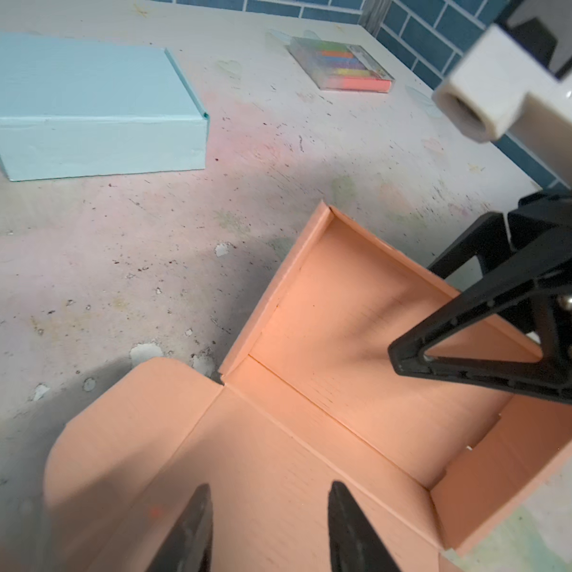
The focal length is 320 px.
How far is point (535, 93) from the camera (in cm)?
11.6
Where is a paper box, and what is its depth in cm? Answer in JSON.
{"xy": [85, 108], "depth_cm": 22.9}
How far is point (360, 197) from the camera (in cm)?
34.7
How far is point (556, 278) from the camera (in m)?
0.115
